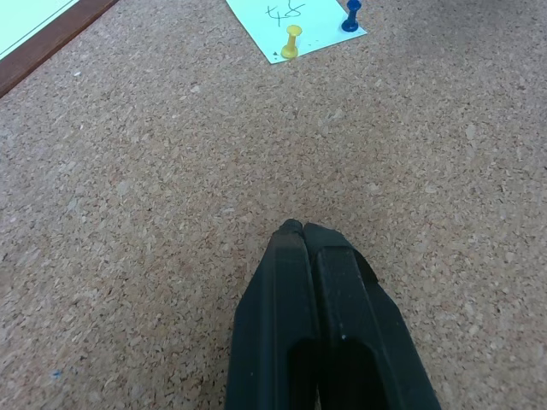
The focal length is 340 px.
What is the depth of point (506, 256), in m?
0.101
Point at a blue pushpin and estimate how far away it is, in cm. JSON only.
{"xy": [350, 25], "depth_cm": 15.8}
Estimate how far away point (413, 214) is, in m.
0.109
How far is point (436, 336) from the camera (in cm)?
9.0
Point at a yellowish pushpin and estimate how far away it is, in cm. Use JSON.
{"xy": [289, 51], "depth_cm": 15.3}
